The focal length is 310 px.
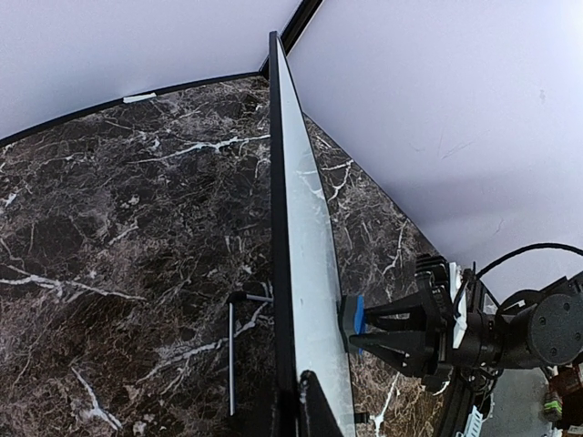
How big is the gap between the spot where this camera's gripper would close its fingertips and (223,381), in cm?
23.4

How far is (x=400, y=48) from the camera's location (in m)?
0.559

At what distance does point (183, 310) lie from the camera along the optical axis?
0.311 m

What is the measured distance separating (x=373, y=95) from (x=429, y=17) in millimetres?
219

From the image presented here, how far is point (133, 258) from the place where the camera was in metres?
0.314

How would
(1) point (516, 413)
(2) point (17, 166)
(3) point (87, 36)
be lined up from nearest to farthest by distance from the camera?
1. (2) point (17, 166)
2. (3) point (87, 36)
3. (1) point (516, 413)

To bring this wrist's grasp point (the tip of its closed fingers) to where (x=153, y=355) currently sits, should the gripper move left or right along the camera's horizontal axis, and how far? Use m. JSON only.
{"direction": "left", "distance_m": 0.130}

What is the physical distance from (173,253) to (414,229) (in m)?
0.498

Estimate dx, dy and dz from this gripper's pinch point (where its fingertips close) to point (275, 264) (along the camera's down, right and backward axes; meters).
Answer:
(-0.038, -0.005, -0.015)

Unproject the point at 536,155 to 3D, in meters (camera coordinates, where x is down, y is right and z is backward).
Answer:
(-0.132, 0.519, -0.487)

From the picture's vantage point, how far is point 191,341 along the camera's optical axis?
297 millimetres

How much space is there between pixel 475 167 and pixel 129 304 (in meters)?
0.672

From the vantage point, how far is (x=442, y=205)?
664mm

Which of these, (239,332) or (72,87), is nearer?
(239,332)

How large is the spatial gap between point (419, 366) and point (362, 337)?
0.066 metres

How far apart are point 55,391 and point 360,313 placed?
0.308 metres

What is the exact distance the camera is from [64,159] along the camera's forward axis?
0.327 meters

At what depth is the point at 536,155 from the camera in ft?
1.592

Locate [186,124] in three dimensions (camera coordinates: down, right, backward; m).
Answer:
(-0.153, -0.157, -0.472)

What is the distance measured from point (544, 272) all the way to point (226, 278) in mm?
724

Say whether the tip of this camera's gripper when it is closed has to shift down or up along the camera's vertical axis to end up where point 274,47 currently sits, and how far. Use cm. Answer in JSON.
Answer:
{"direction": "up", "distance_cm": 17.8}

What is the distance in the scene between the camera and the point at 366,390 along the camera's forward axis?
0.357 meters

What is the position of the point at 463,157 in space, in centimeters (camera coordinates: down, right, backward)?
(-13.5, 38.7, -58.8)

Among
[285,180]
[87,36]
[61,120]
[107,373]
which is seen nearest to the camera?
[285,180]

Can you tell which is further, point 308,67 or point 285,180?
point 308,67

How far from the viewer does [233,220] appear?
0.413 meters
